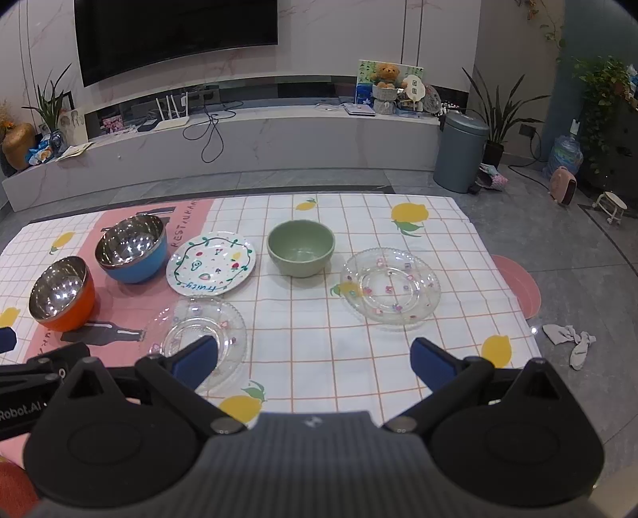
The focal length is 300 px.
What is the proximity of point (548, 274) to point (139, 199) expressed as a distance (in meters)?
2.09

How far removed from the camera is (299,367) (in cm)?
34.4

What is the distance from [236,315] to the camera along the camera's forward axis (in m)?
0.40

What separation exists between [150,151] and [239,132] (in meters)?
0.53

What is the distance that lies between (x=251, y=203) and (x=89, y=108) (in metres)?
1.82

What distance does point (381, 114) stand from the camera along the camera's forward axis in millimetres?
1469

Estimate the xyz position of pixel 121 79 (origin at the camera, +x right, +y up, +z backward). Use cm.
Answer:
(-119.4, 116.2, -127.0)

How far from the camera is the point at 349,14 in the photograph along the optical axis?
1.18 m

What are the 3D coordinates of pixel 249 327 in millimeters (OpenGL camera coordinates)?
(-87, -79, -384)

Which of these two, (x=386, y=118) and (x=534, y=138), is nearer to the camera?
(x=386, y=118)

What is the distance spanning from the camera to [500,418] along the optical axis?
52 millimetres

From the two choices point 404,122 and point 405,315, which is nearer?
point 405,315

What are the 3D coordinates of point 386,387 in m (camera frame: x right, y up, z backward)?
(0.083, -0.141, -0.324)

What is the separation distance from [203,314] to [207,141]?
4.362ft

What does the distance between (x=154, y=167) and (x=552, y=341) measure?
208.4cm

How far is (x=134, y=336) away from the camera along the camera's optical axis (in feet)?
1.19

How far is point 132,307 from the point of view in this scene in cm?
39.9

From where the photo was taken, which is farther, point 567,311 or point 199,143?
point 199,143

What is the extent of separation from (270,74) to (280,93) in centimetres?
15.4

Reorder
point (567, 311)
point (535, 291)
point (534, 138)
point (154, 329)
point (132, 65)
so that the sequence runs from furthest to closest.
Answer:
point (534, 138) → point (132, 65) → point (567, 311) → point (535, 291) → point (154, 329)

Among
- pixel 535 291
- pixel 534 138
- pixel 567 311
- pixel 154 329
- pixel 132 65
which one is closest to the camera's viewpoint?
pixel 154 329

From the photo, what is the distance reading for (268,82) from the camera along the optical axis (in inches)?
58.86

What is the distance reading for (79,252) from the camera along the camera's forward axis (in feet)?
1.60
